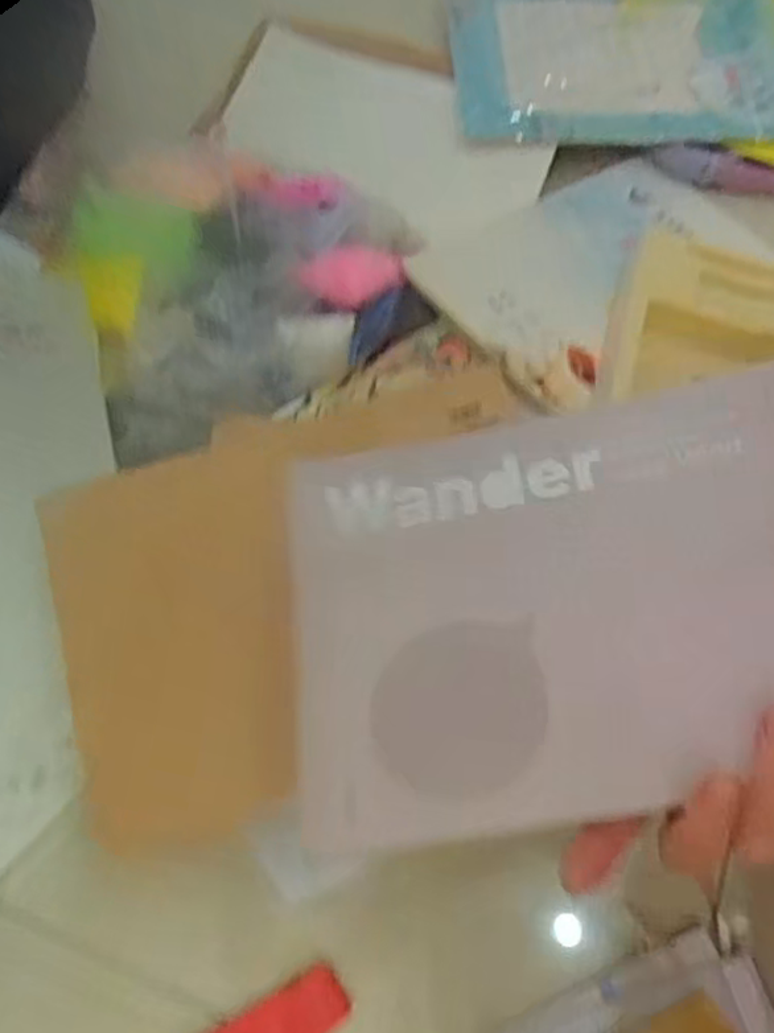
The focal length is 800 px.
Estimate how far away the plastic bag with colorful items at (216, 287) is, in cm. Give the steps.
Endpoints: (96, 339), (415, 234)
Real size: about 20.5 cm
Size in the image = sqrt((415 - 96)^2 + (339 - 234)^2) = 336 px
Distance from the camera = focal length * real size / size in the image = 800 * 20.5 / 336 = 48.8 cm
